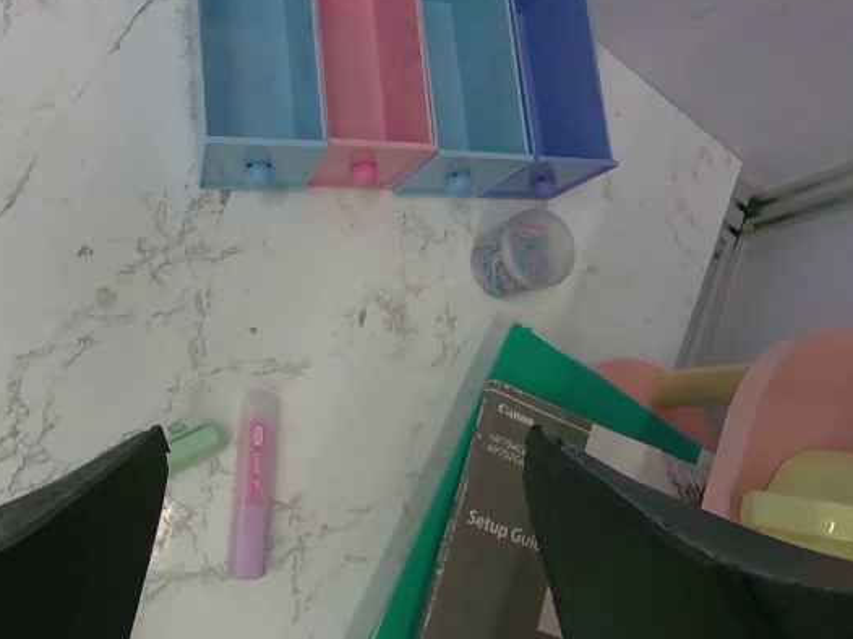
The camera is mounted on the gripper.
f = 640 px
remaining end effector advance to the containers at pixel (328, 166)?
Still 288 mm.
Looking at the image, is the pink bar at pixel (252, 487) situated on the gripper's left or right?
Easy: left.
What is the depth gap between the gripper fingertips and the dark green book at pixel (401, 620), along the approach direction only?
It's 54 mm.
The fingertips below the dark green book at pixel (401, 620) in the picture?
No.
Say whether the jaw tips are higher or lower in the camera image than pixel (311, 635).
The jaw tips are higher in the camera image.
